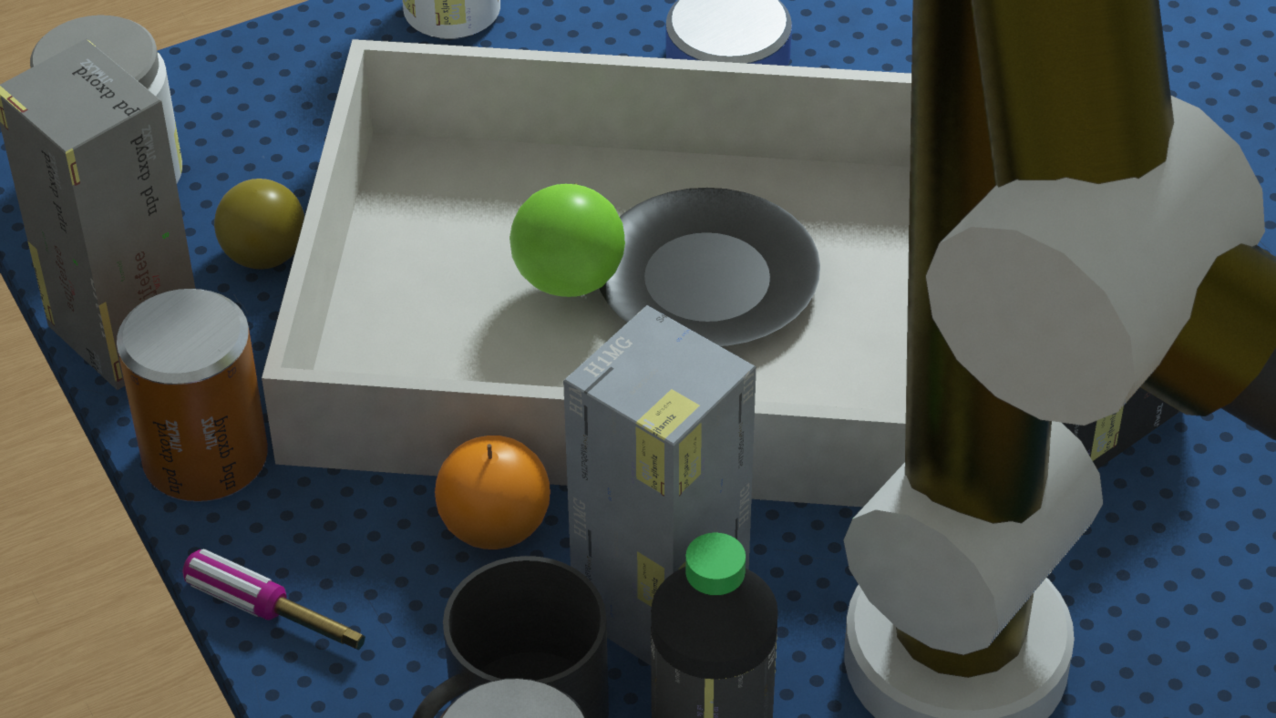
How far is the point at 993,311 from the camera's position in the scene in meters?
1.051

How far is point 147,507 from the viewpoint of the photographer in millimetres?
1575

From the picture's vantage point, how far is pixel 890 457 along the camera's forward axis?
5.047 feet

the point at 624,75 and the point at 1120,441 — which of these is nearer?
the point at 1120,441

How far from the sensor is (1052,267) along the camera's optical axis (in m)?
1.014

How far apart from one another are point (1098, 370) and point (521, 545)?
1.918 ft

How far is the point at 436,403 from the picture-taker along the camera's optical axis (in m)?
1.544

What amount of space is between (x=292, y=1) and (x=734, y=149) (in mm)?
1622

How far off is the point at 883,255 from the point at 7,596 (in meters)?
1.266

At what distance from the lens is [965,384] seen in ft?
4.220

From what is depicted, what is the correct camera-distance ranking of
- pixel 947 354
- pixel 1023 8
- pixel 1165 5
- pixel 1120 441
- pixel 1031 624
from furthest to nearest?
pixel 1165 5 > pixel 1120 441 > pixel 1031 624 > pixel 947 354 > pixel 1023 8

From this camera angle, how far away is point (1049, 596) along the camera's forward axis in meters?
1.482

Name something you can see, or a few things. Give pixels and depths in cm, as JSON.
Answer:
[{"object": "can", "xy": [729, 31], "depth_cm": 181.2}]

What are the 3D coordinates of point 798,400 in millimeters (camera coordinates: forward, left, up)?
(1626, -97, -25)

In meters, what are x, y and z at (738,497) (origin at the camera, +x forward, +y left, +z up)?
(1.442, -0.054, -0.074)

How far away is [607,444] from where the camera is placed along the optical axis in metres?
1.385

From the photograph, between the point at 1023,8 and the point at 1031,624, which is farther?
the point at 1031,624

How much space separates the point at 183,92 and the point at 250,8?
148.5 cm
